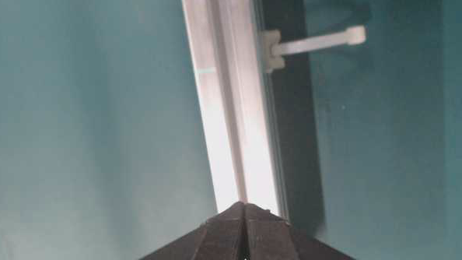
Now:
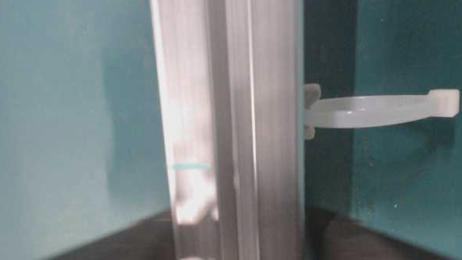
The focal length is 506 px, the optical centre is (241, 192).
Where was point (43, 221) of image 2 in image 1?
[131, 135]
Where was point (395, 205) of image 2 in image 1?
[343, 106]
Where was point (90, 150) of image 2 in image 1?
[156, 88]
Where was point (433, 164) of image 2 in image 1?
[362, 77]
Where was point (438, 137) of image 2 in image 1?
[363, 59]
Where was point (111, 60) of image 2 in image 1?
[165, 32]
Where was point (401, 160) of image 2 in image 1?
[342, 76]
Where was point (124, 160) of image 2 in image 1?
[176, 92]
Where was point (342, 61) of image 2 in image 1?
[298, 19]
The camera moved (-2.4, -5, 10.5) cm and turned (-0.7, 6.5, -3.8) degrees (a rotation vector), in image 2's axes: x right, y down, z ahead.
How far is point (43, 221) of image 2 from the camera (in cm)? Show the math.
In image 1: (131, 135)
Lens distortion: small
Without the rotation = (131, 135) rotated by (0.7, -6.5, 3.8) degrees = (73, 117)
Shift in y = 117 - 221 = -104 px
Pixels from centre = 117 - 192 = -75 px
Depth = (focal length × move down - pixels from centre × move ahead) / shift = (506 × (-5) - (-75) × 10.5) / (-104) = (-2530 - (-787.5)) / (-104) = -1742.5 / (-104) = 16.8 cm
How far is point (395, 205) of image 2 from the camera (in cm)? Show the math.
In image 1: (343, 106)
Lens distortion: small
Without the rotation = (343, 106) rotated by (0.7, -6.5, 3.8) degrees = (290, 106)
Shift in x = 290 - 395 = -105 px
Pixels from centre = 290 - 241 = 49 px
Depth = (focal length × move right - pixels from centre × move ahead) / shift = (506 × (-2.4) - 49 × 10.5) / (-105) = (-1214.4 - 514.5) / (-105) = -1728.9 / (-105) = 16.5 cm
